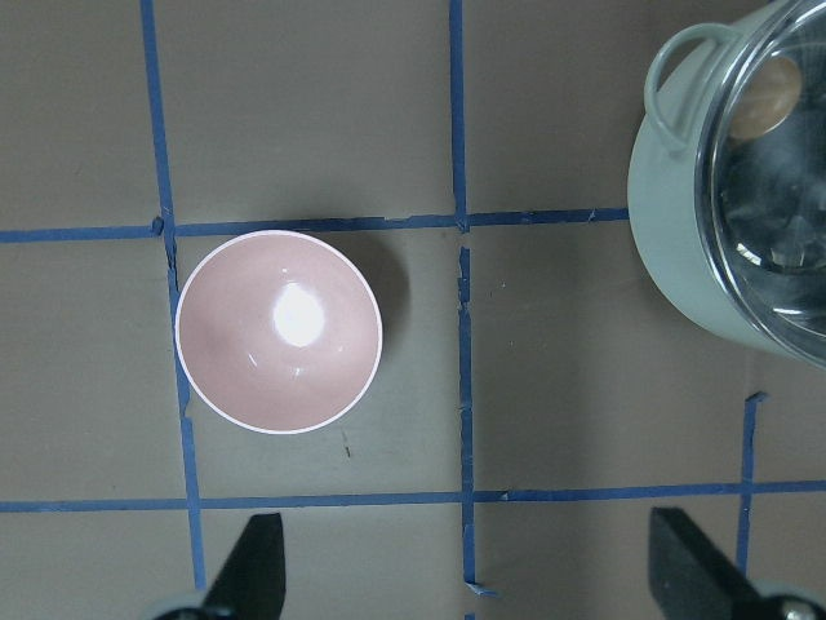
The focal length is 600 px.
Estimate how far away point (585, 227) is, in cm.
48.3
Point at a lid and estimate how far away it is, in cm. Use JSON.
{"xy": [762, 171], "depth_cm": 42.7}
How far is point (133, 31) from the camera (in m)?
0.465
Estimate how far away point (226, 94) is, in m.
0.471
